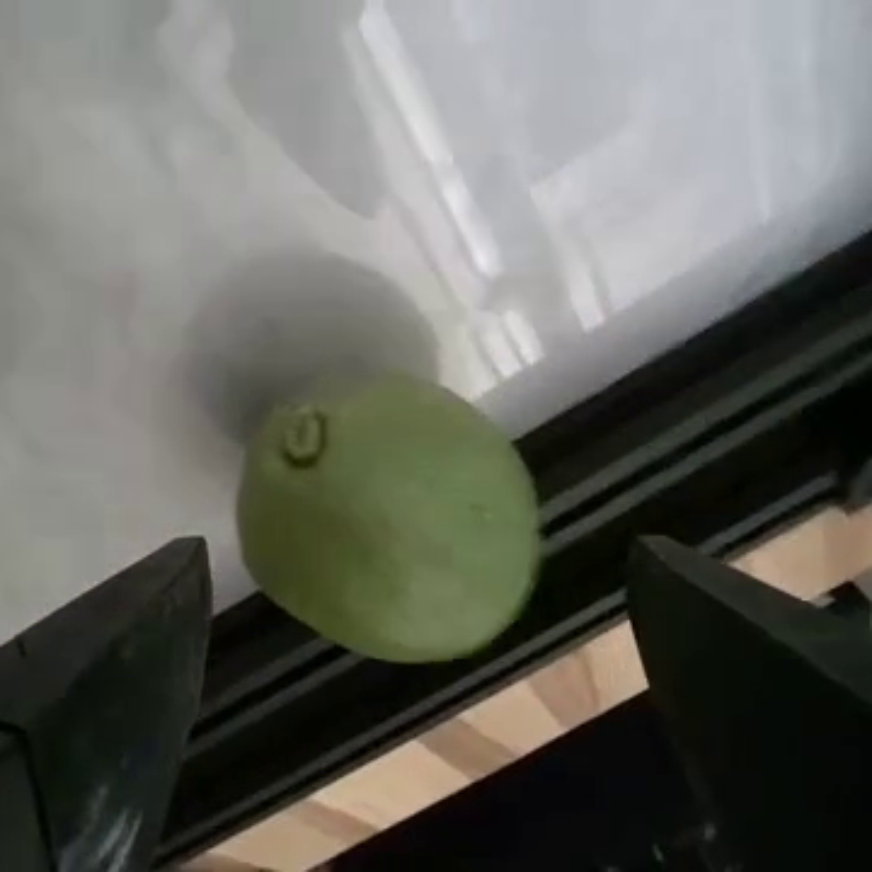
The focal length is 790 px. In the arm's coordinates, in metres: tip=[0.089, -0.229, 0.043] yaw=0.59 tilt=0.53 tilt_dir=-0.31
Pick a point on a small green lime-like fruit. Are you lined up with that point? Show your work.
Small green lime-like fruit: at (386, 514)
Where the gripper would land: (377, 492)
Error right in the image ~ 0.001 m
Error up in the image ~ -0.003 m
Image right, in the arm's axes = (cos(yaw), sin(yaw)) = (cos(0.59), sin(0.59)) = (0.831, 0.556)
Image up, in the arm's axes = (-sin(yaw), cos(yaw)) = (-0.556, 0.831)
Move = error right * image right + error up * image up = 0.001 * (0.831, 0.556) + (-0.003) * (-0.556, 0.831) = (0.002, -0.002) m
Target = tip + move = (0.089, -0.229) + (0.002, -0.002) = (0.091, -0.231) m
Length of the move = sqrt(0.002**2 + (-0.002)**2) = 0.003 m
Lined up (within 0.02 m)? 0.003 < 0.02, so yes
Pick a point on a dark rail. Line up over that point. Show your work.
Dark rail: at (701, 400)
Where the gripper would land: (377, 492)
Error right in the image ~ 0.096 m
Error up in the image ~ -0.033 m, ignoring height (the point only appears above the landing spot because of the viewpoint)
Image right, in the arm's axes = (cos(yaw), sin(yaw)) = (cos(0.59), sin(0.59)) = (0.831, 0.556)
Image up, in the arm's axes = (-sin(yaw), cos(yaw)) = (-0.556, 0.831)
Move = error right * image right + error up * image up = 0.096 * (0.831, 0.556) + (-0.033) * (-0.556, 0.831) = (0.098, 0.026) m
Target = tip + move = (0.089, -0.229) + (0.098, 0.026) = (0.187, -0.203) m
Length of the move = sqrt(0.098**2 + 0.026**2) = 0.101 m
Lined up already (within 0.02 m)? 0.101 >= 0.02, so no
